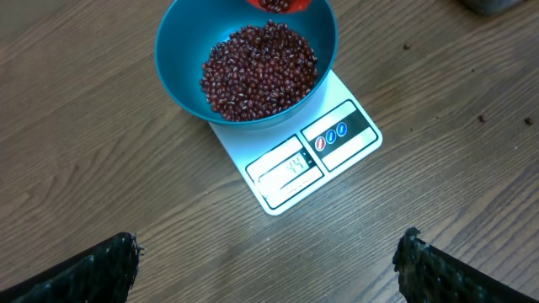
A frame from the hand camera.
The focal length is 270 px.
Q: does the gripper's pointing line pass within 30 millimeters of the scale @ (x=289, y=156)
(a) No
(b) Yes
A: (a) No
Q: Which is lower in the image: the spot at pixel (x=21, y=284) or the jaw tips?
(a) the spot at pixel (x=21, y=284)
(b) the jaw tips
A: (a) the spot at pixel (x=21, y=284)
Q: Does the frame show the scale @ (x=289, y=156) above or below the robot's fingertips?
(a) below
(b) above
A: (b) above
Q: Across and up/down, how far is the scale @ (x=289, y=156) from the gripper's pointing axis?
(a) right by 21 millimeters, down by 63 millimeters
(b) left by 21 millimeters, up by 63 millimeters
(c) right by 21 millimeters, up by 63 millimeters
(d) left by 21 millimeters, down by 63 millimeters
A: (a) right by 21 millimeters, down by 63 millimeters
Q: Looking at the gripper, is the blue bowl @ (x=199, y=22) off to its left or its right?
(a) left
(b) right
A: (a) left
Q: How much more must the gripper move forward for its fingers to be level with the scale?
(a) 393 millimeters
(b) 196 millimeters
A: (b) 196 millimeters
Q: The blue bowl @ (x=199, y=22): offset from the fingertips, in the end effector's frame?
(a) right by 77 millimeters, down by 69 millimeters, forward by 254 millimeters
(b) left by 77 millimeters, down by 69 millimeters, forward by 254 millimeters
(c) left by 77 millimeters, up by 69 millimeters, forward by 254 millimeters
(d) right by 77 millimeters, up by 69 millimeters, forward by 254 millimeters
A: (c) left by 77 millimeters, up by 69 millimeters, forward by 254 millimeters
